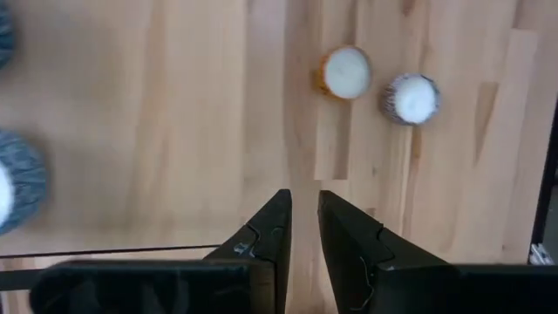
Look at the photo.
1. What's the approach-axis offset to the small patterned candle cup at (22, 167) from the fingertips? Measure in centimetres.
about 3.7 centimetres
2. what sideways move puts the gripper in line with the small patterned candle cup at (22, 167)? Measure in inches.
left: 5.6 inches
